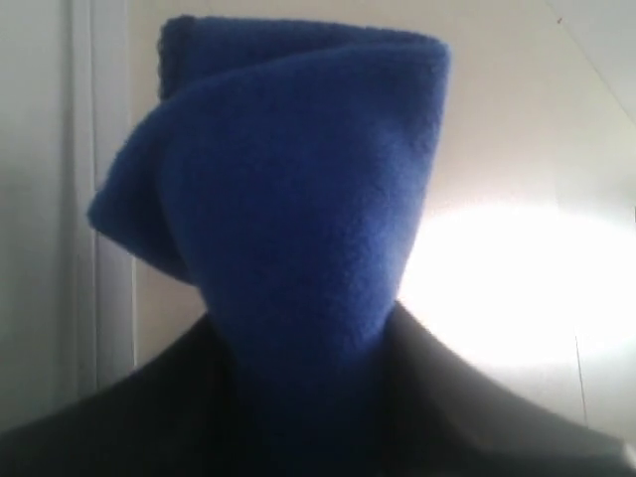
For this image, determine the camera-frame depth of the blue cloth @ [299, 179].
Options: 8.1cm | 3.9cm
8.1cm
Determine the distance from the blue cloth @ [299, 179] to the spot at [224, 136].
1.4cm
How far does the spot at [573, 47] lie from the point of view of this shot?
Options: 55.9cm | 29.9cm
55.9cm
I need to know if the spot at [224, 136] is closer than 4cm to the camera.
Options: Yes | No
No
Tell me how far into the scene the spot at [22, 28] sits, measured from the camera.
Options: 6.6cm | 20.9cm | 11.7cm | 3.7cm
11.7cm
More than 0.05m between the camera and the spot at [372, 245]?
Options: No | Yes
Yes
